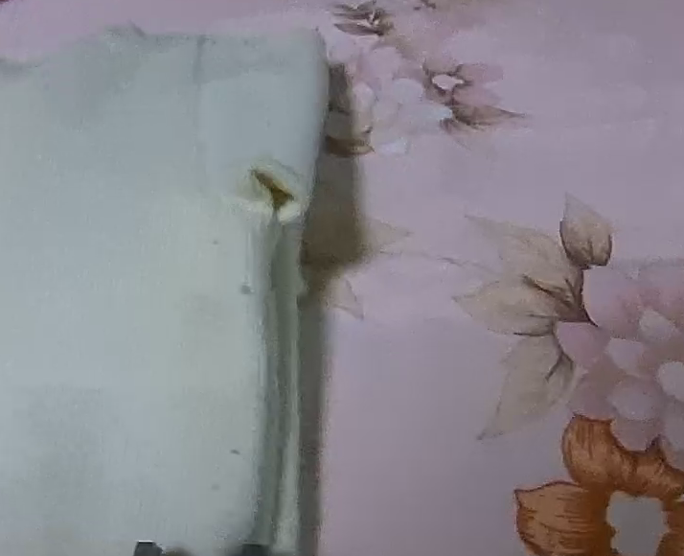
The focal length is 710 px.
Q: Which one's nearer, the surface at (25, 531) or the surface at (189, 40)?
A: surface at (25, 531)
Q: For this image, determine the depth of the surface at (358, 489). I need it in cm. Number only.
A: 17.3
Q: Report the depth value at the surface at (507, 531). I need it in cm. Number only.
A: 16.0
Q: Estimate the camera's range to the surface at (627, 101). I need it in cm. Number only.
A: 29.0
